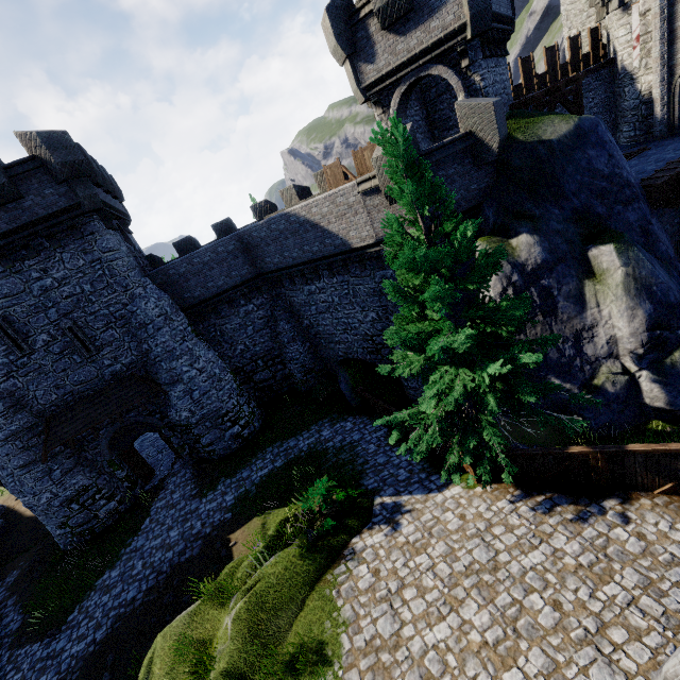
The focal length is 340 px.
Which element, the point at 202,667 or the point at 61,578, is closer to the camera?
the point at 202,667

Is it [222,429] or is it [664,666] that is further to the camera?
[222,429]

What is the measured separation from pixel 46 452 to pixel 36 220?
35.4 feet

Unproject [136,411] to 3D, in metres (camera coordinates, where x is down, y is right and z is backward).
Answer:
(3.92, -11.12, -18.58)

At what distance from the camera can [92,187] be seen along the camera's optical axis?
50.6 feet

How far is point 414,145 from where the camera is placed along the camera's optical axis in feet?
39.3

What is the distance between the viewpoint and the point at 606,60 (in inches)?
810

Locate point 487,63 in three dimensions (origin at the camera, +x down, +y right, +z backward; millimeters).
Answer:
(-11219, 5965, -13781)

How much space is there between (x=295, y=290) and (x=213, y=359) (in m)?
6.16

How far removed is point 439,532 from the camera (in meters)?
9.27

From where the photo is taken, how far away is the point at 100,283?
1650 centimetres

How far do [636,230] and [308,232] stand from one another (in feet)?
44.2

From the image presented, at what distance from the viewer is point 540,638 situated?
658 cm

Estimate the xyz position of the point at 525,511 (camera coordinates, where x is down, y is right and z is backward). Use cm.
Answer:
(462, 499, -915)

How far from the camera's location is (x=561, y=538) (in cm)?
827

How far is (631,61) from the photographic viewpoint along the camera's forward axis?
19.4 metres

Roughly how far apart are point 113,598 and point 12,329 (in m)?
12.5

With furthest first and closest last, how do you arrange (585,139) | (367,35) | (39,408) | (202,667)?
(39,408) → (367,35) → (585,139) → (202,667)

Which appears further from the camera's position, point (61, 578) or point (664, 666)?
point (61, 578)

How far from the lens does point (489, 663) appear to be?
6.44 m

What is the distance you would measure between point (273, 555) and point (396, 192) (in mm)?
10592

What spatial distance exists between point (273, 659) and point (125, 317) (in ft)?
51.9

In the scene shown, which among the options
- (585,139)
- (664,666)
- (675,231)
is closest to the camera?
(664,666)
